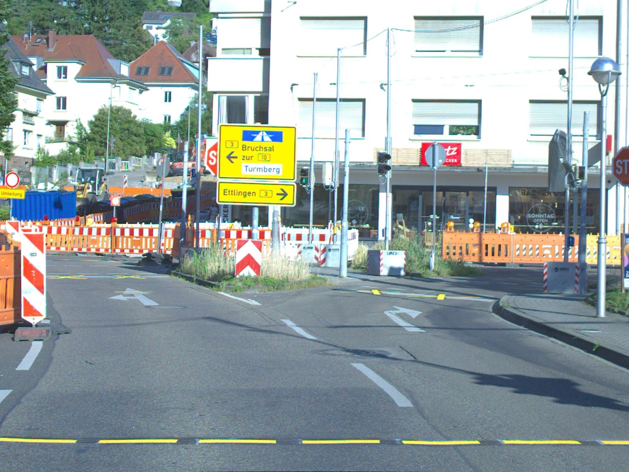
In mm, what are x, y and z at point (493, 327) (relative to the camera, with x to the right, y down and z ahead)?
(2586, 1306, 19536)

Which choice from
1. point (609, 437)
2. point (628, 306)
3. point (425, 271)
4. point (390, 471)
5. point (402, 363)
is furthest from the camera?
point (425, 271)

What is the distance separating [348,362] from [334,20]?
3669cm

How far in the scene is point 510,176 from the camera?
4836 centimetres

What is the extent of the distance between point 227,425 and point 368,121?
132 feet

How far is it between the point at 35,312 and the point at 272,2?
3539 centimetres

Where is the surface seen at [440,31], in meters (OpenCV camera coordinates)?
(4.59, -7.37, 48.97)

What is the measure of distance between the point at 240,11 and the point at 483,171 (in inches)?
443

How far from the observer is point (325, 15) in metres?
49.6

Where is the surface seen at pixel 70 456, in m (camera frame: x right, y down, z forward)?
(-1.54, 1.38, 8.46)

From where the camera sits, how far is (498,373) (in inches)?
520

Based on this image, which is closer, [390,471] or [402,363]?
[390,471]

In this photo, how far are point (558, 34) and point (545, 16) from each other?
30.8 inches

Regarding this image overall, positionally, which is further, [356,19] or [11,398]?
[356,19]

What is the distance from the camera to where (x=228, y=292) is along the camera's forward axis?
25577mm

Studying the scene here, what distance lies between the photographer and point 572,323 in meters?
18.7

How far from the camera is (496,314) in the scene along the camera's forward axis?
2173cm

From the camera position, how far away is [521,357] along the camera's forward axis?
595 inches

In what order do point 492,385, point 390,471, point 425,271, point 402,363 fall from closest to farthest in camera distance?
point 390,471, point 492,385, point 402,363, point 425,271

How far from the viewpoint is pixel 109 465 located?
822cm

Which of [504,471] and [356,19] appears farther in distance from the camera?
[356,19]

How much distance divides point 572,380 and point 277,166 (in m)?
16.9

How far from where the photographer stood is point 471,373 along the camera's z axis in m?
13.3
